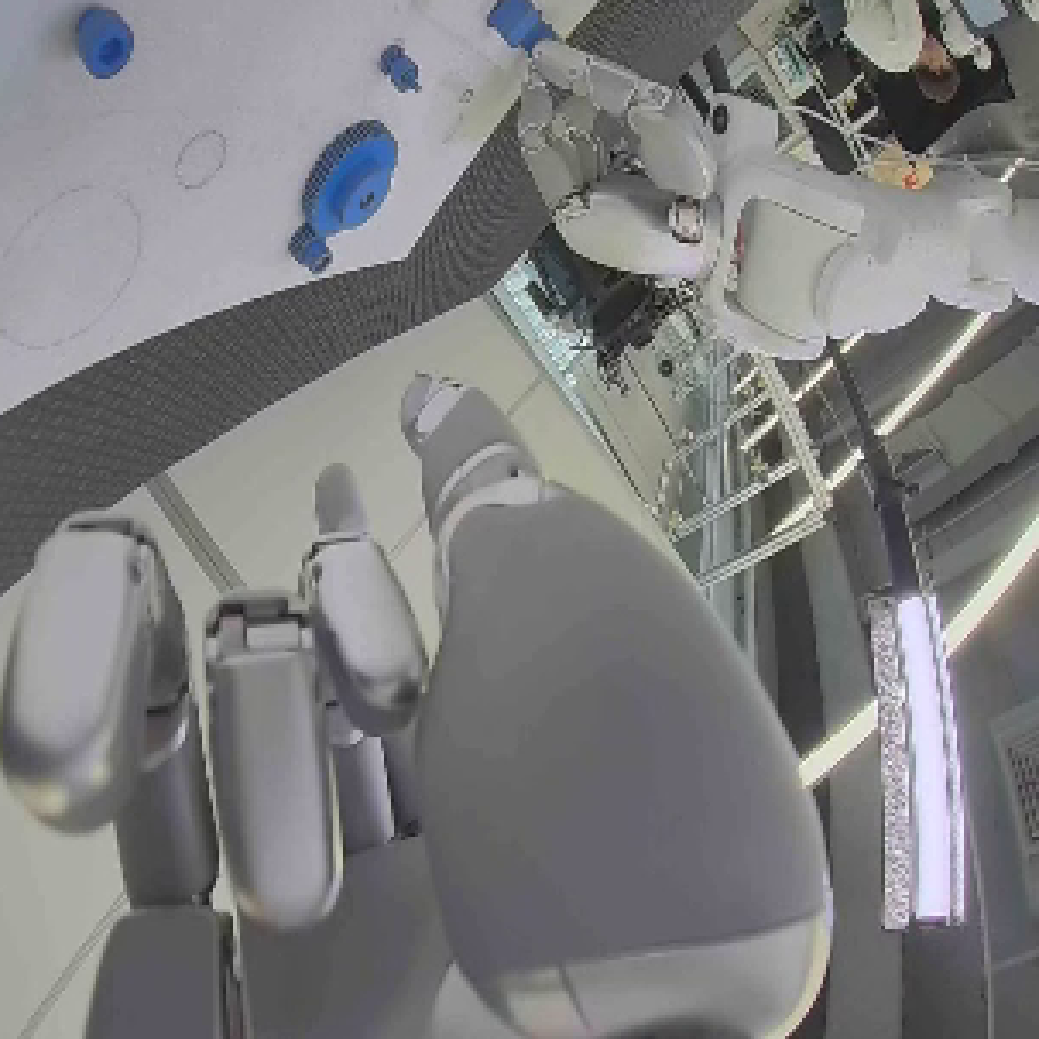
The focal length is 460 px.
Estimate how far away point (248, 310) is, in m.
0.26
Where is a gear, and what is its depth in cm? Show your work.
Position in the image: (351, 180)
Edges: (301, 262), (383, 126)
Size in pixels = √((383 − 301)² + (262 − 126)²) = 159 px
True size ≈ 7.5 cm
Depth = focal length × true size ÷ size in pixels = 460 × 7.5 ÷ 159 = 21.7 cm
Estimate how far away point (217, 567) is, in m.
0.93
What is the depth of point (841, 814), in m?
1.47
